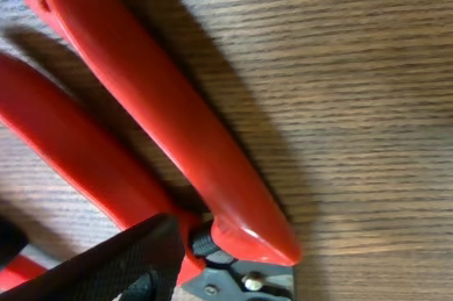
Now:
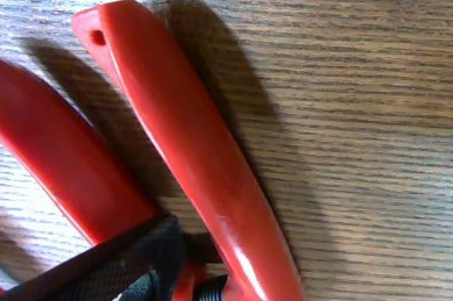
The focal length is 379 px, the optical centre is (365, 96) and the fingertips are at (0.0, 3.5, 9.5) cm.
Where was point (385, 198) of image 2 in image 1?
[343, 136]
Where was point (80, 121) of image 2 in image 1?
[57, 89]
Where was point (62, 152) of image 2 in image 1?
[43, 115]
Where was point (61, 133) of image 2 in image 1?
[40, 102]
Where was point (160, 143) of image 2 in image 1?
[131, 108]
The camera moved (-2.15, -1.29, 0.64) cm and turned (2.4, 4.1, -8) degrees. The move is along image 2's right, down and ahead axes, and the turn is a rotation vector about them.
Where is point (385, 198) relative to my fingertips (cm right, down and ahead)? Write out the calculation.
Match in image 1: (343, 136)
Lens distortion: small
With the camera's turn undone = (343, 136) rotated by (-2.4, -4.1, 8) degrees = (309, 147)
Parallax in x = 309 - 385 = -76 px
Pixels from centre = 309 - 365 = -56 px
Depth = (focal length * move right - pixels from centre * move ahead) / parallax = (379 * (-2.15) - (-56) * 0.64) / (-76) = (-814.85 - (-35.84)) / (-76) = -779.01 / (-76) = 10.3 cm
Right of the camera = (x - centre x) * depth / focal length = (385 - 365) * 10.3 / 379 = 0.5 cm
Down from the camera = (y - centre y) * depth / focal length = (198 - 96) * 10.3 / 379 = 2.8 cm
From the fingertips = (right, down, depth) - fingertips = (0.5, 2.8, 10.3) - (0.0, 3.5, 9.5) = (0.5, -0.7, 0.8) cm
Would closing now pinch that exact spot? maybe
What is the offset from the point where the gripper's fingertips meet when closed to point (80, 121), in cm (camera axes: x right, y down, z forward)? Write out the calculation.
Match in image 1: (57, 89)
Lens distortion: small
With the camera's turn undone = (57, 89) rotated by (-2.4, -4.1, 8) degrees = (13, 57)
Parallax in x = 13 - 80 = -67 px
Pixels from centre = 13 - 365 = -352 px
Depth = (focal length * move right - pixels from centre * move ahead) / parallax = (379 * (-2.15) - (-352) * 0.64) / (-67) = (-814.85 - (-225.28)) / (-67) = -589.57 / (-67) = 8.8 cm
Right of the camera = (x - centre x) * depth / focal length = (80 - 365) * 8.8 / 379 = -6.6 cm
Down from the camera = (y - centre y) * depth / focal length = (121 - 96) * 8.8 / 379 = 0.6 cm
From the fingertips = (right, down, depth) - fingertips = (-6.6, 0.6, 8.8) - (0.0, 3.5, 9.5) = (-6.6, -2.9, -0.7) cm
Would closing now pinch that exact spot? no
